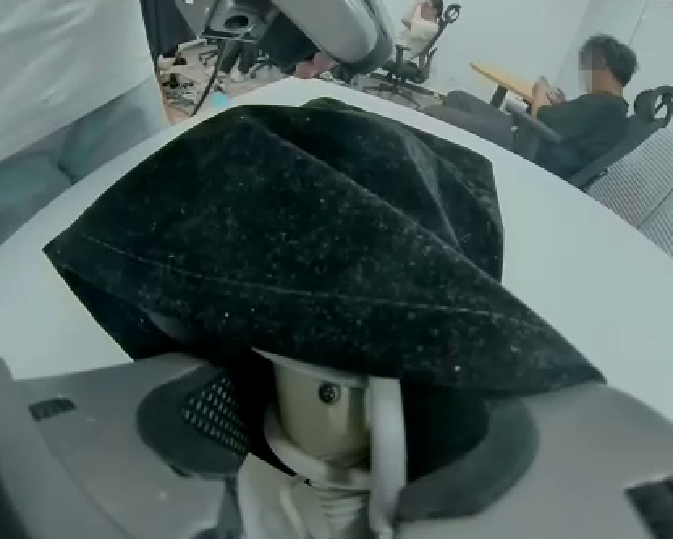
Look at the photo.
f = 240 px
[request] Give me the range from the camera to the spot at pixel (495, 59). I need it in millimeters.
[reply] About 1806 mm
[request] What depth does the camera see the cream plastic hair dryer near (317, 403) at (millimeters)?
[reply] About 80 mm
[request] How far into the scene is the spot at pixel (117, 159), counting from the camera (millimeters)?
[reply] About 189 mm
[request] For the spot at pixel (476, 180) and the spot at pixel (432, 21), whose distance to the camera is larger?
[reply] The spot at pixel (432, 21)
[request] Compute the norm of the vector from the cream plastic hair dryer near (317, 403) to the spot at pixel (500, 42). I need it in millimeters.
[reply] About 3420 mm
